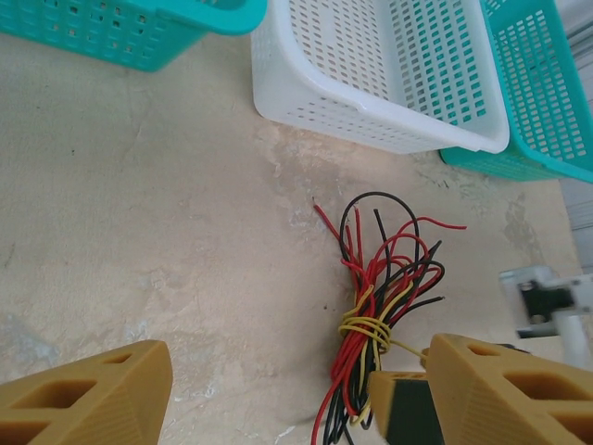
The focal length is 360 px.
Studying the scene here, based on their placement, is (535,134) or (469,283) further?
(535,134)

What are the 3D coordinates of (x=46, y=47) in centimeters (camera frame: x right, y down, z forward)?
(-16.4, -11.5, 23.7)

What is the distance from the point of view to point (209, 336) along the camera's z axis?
0.816ft

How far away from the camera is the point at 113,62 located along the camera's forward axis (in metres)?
0.26

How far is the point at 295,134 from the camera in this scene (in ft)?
1.11

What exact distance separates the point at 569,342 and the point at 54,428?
232 mm

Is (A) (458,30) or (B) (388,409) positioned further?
(A) (458,30)

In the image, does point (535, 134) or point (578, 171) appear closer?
point (578, 171)

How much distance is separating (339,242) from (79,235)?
20.7 centimetres

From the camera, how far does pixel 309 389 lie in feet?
0.92

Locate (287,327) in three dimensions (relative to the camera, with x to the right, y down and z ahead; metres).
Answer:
(-0.004, 0.084, 0.283)

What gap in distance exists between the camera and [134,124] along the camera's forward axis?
0.26m

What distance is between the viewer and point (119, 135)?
250 millimetres

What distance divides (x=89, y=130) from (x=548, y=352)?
0.60 meters

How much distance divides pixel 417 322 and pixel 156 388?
32.7 centimetres

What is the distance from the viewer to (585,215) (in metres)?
0.69

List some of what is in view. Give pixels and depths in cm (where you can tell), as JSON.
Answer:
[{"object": "white basket", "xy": [389, 83], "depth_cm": 43.2}, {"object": "cables", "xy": [380, 297]}]

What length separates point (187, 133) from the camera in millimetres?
278
